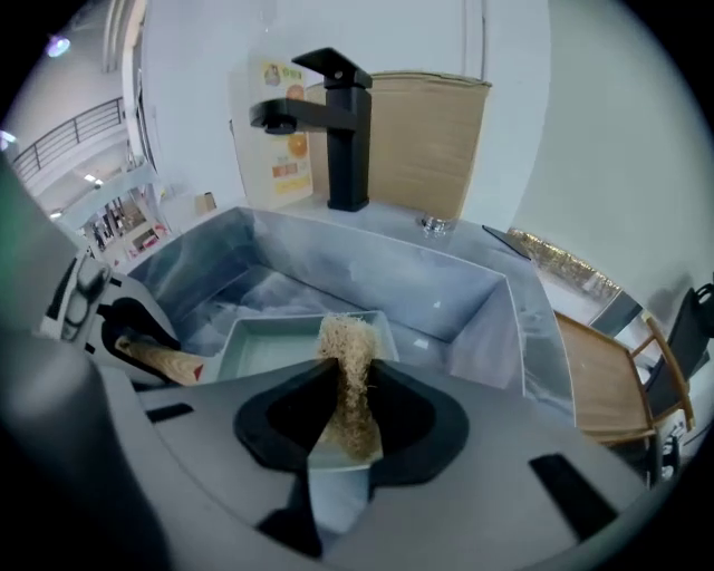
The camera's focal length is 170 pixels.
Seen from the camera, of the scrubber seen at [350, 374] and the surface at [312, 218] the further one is the surface at [312, 218].
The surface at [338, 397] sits 10 cm from the camera.
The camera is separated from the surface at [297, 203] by 24 cm.
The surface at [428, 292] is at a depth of 18 cm.
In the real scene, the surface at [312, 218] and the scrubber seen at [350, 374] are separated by 18 cm, point to point.
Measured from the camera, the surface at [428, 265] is 16 cm away.
